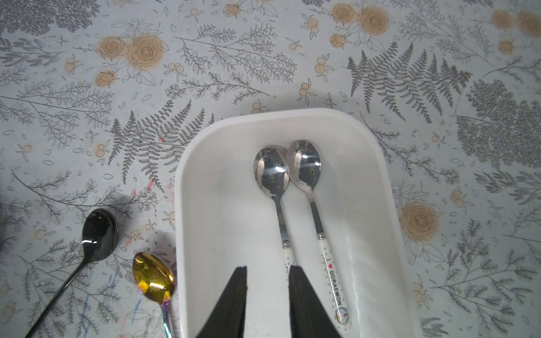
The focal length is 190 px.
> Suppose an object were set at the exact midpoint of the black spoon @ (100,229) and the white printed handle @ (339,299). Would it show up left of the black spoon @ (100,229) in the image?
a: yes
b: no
b: no
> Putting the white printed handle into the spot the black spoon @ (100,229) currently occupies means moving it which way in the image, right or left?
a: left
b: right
a: left
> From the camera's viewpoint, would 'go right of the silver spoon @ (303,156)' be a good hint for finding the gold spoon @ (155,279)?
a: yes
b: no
b: no
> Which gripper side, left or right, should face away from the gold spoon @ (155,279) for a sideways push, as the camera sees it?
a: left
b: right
b: right
